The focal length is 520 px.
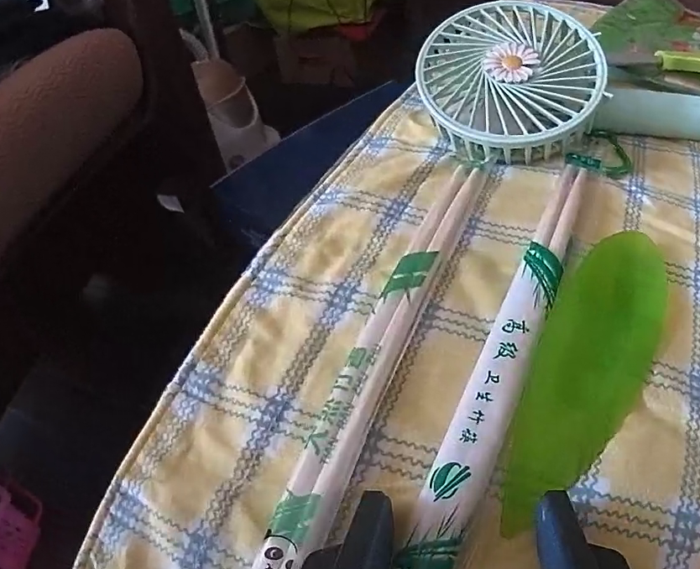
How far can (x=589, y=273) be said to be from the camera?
0.520ft

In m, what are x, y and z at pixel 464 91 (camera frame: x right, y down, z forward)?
(0.045, -0.084, 0.207)

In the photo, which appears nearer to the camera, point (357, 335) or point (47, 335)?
point (357, 335)

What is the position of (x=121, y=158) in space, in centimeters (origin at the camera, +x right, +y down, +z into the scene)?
(-30.6, -17.3, 62.5)

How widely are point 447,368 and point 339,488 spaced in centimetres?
4.7

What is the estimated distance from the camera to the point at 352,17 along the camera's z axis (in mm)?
1061

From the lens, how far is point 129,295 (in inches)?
33.12

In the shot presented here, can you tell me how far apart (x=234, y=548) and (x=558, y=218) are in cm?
15.5

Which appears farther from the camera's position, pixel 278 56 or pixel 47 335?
pixel 278 56

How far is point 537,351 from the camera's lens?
14.1cm

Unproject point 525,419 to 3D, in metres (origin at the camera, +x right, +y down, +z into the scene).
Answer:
(0.046, 0.035, 0.127)

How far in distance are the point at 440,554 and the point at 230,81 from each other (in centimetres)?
100.8

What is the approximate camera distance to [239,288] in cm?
18.4

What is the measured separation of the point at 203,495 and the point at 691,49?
0.368m

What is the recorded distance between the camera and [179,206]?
2.743ft

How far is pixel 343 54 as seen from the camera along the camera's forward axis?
112.8cm

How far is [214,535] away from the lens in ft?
0.399

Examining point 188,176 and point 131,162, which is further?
point 188,176

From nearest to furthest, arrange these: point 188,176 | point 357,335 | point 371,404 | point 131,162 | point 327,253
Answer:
point 371,404 → point 357,335 → point 327,253 → point 131,162 → point 188,176

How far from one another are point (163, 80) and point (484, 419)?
2.264 ft

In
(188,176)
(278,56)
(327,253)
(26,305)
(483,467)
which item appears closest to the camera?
(483,467)

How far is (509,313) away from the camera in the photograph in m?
0.149

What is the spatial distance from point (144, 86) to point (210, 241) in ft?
0.980
